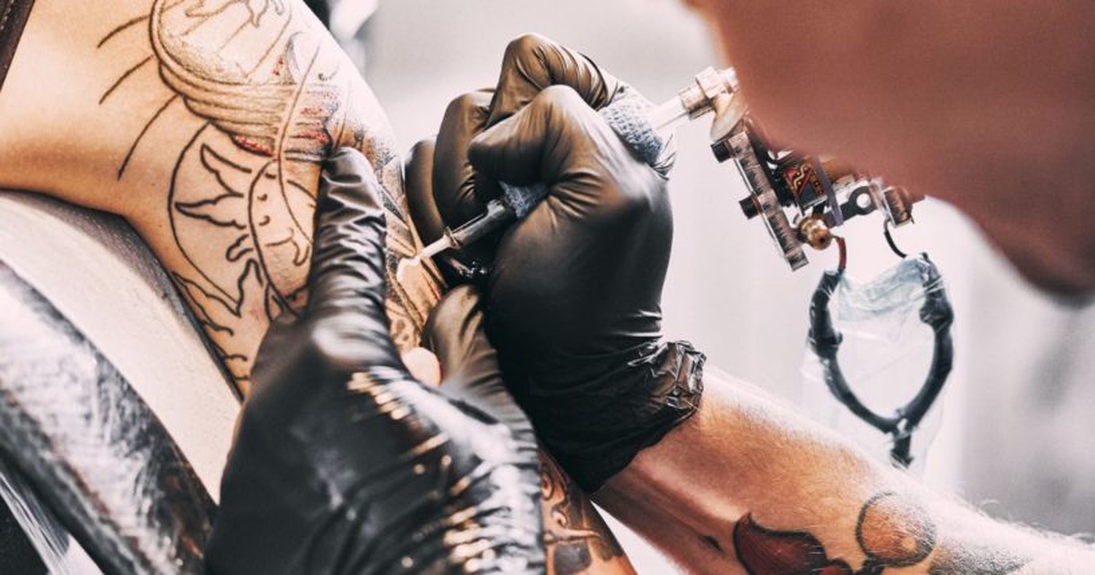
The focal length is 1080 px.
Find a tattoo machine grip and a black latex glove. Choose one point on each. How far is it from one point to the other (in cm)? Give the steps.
Tattoo machine grip: at (627, 128), depth: about 36.0 cm
Black latex glove: at (564, 258), depth: about 33.7 cm
Offset across the image: about 4.9 cm
Depth offset = 36.0 - 33.7 = 2.3 cm
Straight-line distance = sqrt(offset across the image^2 + depth offset^2) = sqrt(4.9^2 + 2.3^2) = 5.4 cm
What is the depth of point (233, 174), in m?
0.334
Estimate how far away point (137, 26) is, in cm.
32.8
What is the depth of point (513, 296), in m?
0.342
